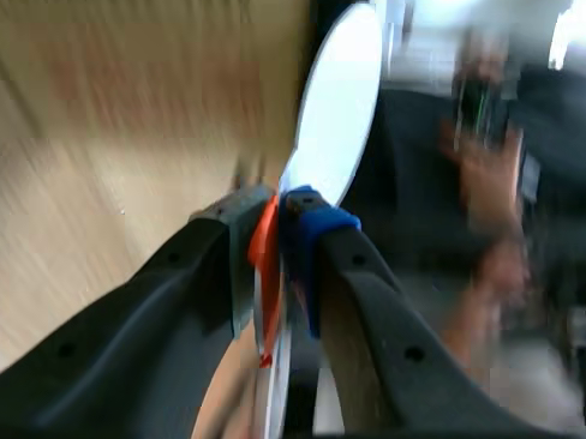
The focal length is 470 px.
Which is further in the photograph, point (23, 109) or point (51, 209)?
point (51, 209)

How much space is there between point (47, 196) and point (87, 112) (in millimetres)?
41

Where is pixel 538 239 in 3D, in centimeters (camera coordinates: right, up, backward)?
(39.6, -3.3, -73.5)

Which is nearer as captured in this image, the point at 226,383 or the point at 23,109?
the point at 23,109

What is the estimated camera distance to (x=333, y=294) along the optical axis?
8.6 centimetres

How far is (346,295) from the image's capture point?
7.6cm

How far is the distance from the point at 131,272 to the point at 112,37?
0.471 ft

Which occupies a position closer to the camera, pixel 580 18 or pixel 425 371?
pixel 425 371

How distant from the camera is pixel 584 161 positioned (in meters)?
0.828

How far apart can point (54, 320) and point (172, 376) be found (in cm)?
14.0

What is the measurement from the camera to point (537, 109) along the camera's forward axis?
85.0 cm

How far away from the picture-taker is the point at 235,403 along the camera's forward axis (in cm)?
48.1

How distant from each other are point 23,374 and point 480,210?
2.575ft

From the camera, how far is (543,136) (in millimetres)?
838

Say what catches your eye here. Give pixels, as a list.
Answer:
- white disc [334,107]

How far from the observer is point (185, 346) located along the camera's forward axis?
0.080 metres

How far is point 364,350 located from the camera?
0.066 m

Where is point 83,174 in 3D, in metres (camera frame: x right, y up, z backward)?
(-0.088, 0.019, -0.202)
